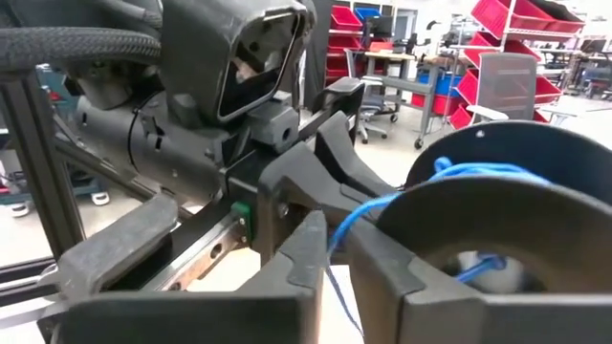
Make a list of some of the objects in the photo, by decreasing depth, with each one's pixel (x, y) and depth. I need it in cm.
- red plastic bin: [342, 17]; 443.7 cm
- red plastic bin: [337, 44]; 440.2 cm
- computer monitor: [381, 27]; 432.3 cm
- red plastic bin: [440, 102]; 326.9 cm
- blue plastic bin: [443, 85]; 322.1 cm
- red plastic bin: [461, 118]; 293.1 cm
- red plastic bin: [546, 92]; 289.6 cm
- red plastic bin: [468, 86]; 282.3 cm
- red plastic bin: [564, 20]; 270.0 cm
- red plastic bin: [486, 39]; 267.4 cm
- red plastic bin: [492, 14]; 254.4 cm
- gray office chair: [507, 84]; 206.9 cm

